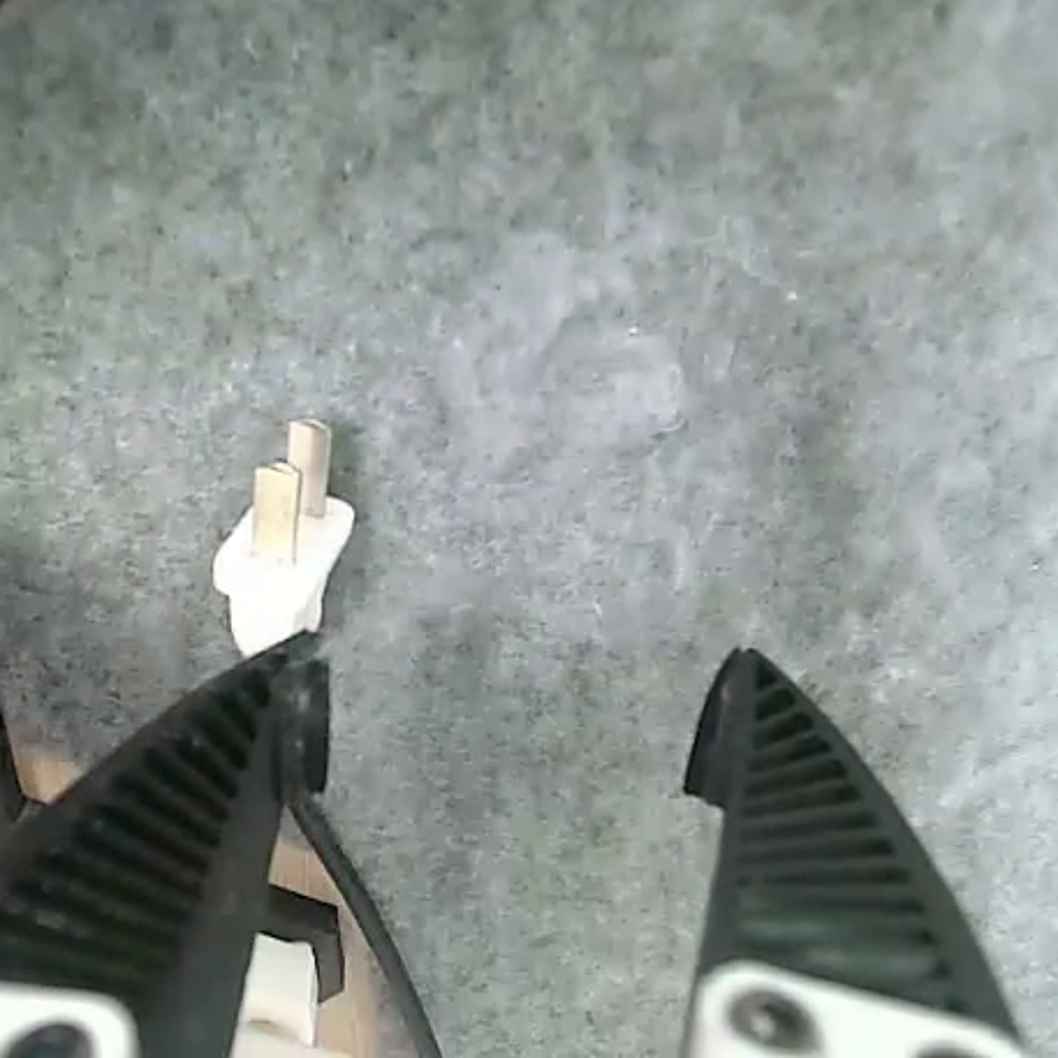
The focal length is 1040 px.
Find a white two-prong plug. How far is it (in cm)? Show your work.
Position in the image: (276, 559)
Edge pixels: (239, 523), (337, 557)
Apparent size = sqrt((337 - 239)**2 + (557 - 523)**2) = 104 px
Physical size ~ 1.6 cm
Depth = focal length * physical size / apparent size = 1040 * 1.6 / 104 = 16.0 cm
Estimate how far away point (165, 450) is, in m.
0.157
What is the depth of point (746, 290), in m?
0.150
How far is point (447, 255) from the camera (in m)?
0.148
